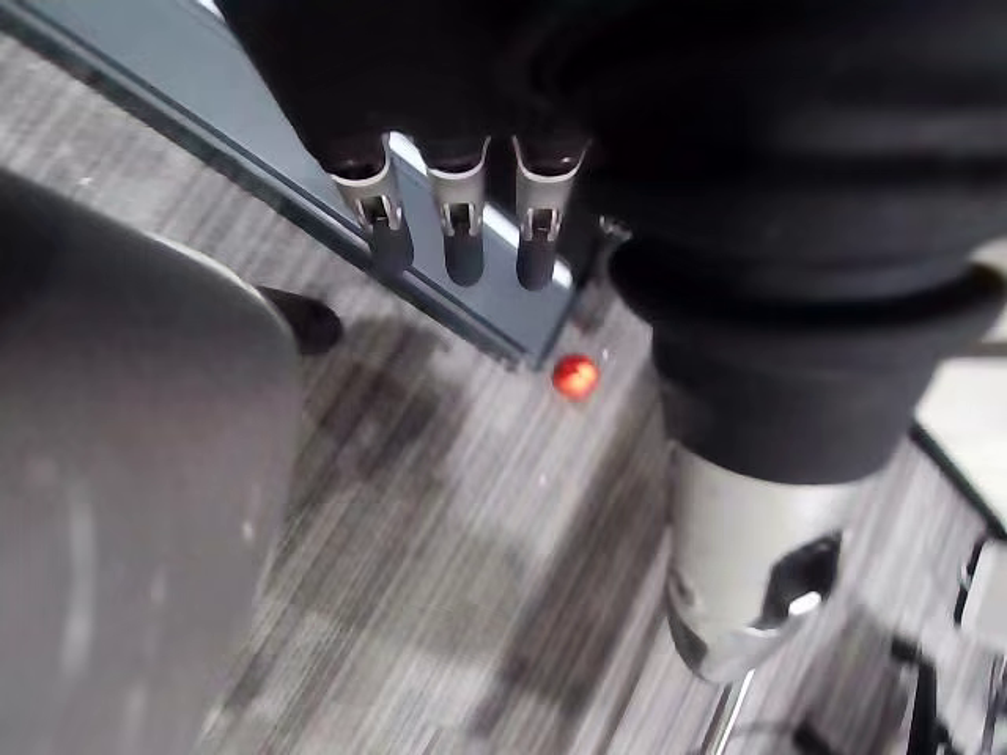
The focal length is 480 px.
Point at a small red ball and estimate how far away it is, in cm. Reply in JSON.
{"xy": [575, 378], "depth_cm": 63.0}
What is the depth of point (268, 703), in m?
0.556
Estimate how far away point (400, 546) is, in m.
0.605
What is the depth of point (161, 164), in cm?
49.9
